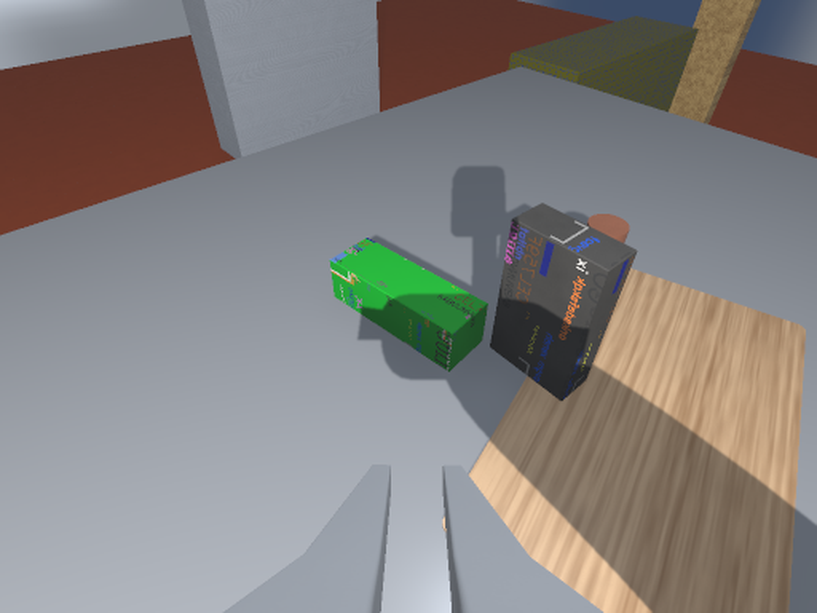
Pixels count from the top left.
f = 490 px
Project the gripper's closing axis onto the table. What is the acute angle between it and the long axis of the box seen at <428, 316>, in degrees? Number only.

41

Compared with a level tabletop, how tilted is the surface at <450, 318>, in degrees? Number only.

0

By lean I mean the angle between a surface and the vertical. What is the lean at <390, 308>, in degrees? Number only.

0

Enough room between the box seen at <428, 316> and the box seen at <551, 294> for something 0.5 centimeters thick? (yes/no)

Yes

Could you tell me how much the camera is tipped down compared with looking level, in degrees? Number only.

43

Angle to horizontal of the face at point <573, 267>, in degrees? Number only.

90

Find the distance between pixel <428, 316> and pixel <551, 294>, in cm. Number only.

10.3

